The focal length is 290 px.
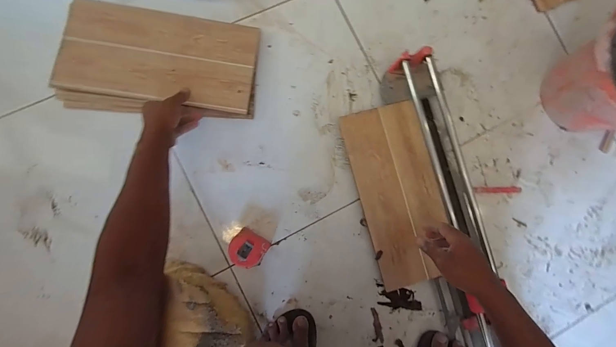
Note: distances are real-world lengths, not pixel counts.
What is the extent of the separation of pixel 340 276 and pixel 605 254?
0.676 m

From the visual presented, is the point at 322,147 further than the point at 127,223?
Yes

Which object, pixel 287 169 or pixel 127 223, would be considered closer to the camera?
pixel 127 223

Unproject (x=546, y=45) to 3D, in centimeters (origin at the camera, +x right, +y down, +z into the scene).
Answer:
(61.0, -32.8, 74.8)

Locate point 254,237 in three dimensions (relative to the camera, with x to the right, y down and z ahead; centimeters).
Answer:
(-11.3, 13.4, 61.6)

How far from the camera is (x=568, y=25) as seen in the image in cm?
77.6

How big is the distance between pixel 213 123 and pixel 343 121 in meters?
0.288

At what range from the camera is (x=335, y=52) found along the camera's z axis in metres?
0.693

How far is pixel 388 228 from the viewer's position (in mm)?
647

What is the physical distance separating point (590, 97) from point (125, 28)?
3.345 ft

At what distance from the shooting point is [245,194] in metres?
0.650

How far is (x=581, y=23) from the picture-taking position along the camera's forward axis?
30.68 inches

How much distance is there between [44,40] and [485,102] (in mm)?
1574

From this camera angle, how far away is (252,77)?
0.642 meters

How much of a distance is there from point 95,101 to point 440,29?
818mm

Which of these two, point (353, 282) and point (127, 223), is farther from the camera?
point (353, 282)

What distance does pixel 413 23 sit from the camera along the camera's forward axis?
718 millimetres

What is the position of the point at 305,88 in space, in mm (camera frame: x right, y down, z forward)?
(-6, -198, 683)

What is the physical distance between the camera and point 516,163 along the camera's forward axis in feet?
2.362

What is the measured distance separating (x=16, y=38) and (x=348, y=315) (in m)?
1.456

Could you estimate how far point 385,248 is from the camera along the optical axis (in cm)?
64.4
